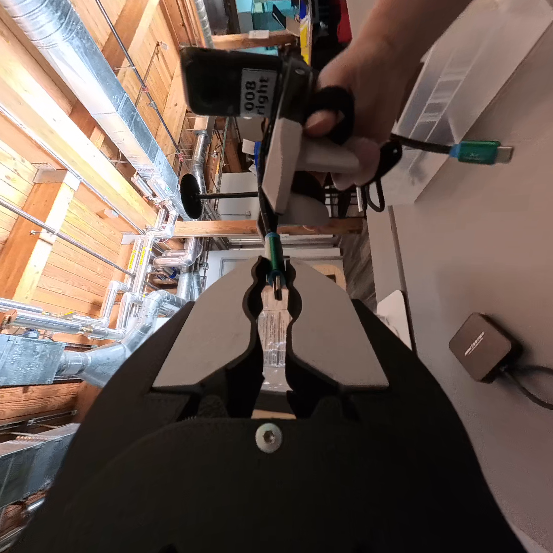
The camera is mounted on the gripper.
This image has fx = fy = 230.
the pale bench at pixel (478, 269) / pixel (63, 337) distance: 345.6 cm
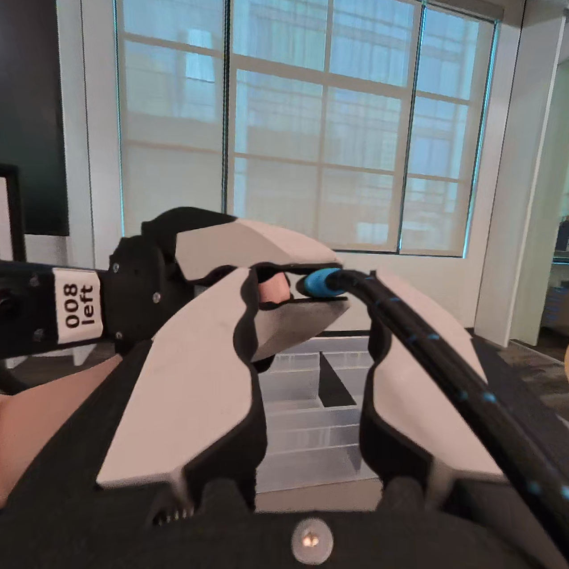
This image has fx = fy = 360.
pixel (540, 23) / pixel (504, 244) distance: 179.7 cm
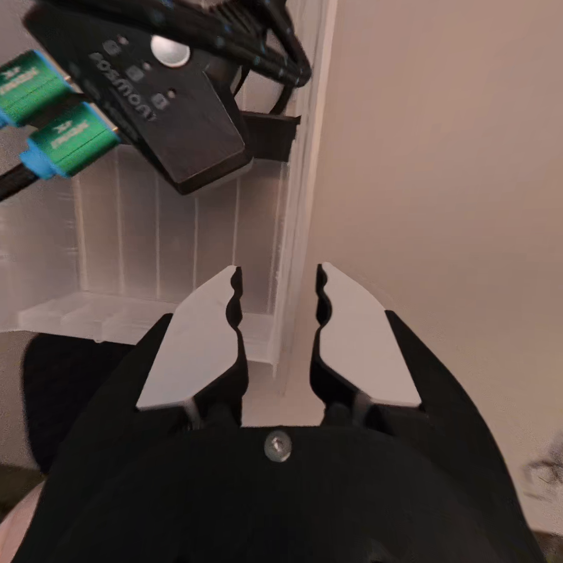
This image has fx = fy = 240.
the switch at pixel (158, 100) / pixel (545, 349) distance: 34.6 cm
